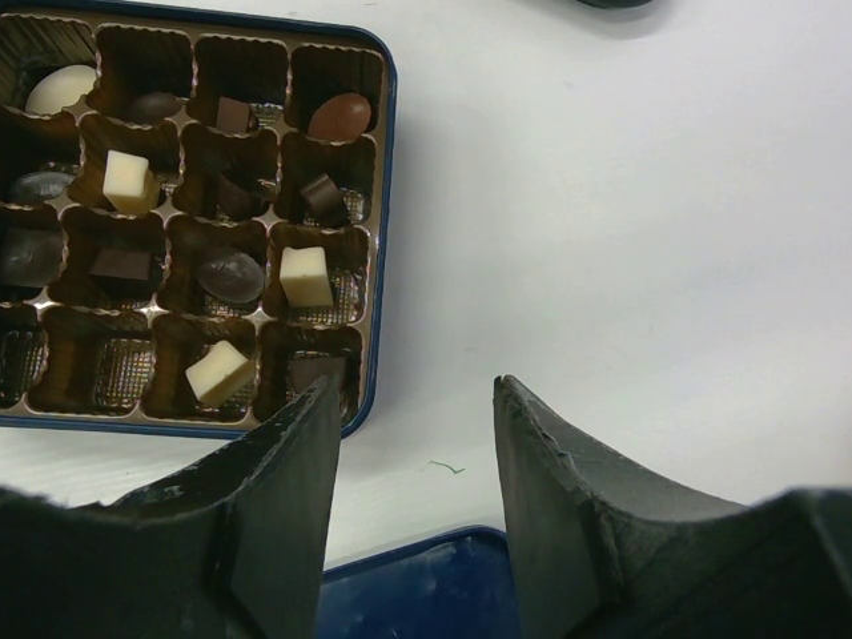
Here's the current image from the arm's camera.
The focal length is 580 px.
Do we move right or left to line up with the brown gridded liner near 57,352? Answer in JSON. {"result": "left"}
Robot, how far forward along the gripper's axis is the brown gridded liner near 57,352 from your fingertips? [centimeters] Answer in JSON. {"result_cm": 6.0}
